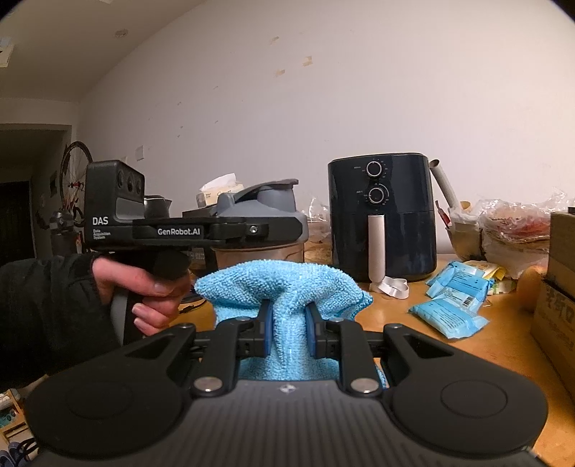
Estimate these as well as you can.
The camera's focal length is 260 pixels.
The spot at (305,120) or the spot at (497,137), farther from camera?
Answer: spot at (305,120)
By what amount is the spot at (179,59) deeper than the spot at (284,83), in meters? Number only.
Answer: 0.242
Which one is deeper in the image, the spot at (378,115) or the spot at (386,223)?
Answer: spot at (378,115)
